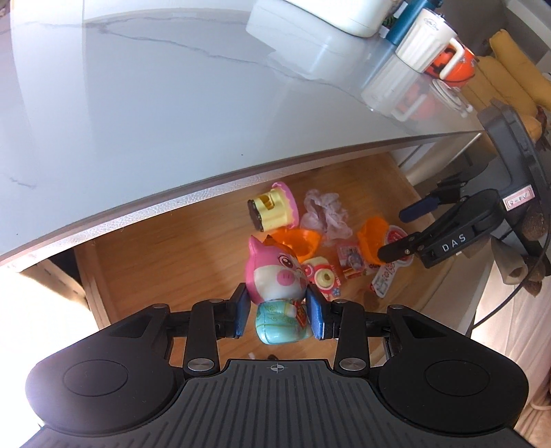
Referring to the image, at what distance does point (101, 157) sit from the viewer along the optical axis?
0.088 meters

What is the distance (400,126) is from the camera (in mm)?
200

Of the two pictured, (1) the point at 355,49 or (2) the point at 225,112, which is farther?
(1) the point at 355,49

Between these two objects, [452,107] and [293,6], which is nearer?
[293,6]

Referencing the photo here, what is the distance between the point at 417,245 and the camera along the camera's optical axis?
193mm

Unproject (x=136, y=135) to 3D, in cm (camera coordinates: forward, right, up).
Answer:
(9.9, -6.3, 4.1)

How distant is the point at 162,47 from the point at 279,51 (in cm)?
10.1

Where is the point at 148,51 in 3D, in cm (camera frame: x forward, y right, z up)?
(13.2, -8.9, 12.2)

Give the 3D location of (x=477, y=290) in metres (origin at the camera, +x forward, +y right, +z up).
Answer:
(0.191, 0.194, -0.060)

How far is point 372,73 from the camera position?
0.251m

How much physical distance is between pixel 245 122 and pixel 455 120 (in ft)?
1.314

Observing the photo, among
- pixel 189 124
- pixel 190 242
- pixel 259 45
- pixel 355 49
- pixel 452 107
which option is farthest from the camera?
pixel 452 107

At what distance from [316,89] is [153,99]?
0.117 meters

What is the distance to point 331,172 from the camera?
1.232 feet

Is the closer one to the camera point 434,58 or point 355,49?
point 355,49

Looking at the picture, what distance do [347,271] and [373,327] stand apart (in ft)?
0.656

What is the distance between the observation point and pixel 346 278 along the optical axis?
11.30 inches

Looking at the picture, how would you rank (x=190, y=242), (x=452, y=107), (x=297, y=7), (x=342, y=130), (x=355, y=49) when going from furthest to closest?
(x=452, y=107) > (x=297, y=7) > (x=355, y=49) > (x=190, y=242) > (x=342, y=130)

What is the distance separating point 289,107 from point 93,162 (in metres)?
0.114

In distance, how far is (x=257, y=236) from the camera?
0.910 feet

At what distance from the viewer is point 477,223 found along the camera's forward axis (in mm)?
142

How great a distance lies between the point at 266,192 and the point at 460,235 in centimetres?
21.1

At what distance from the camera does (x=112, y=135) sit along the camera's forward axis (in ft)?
0.309
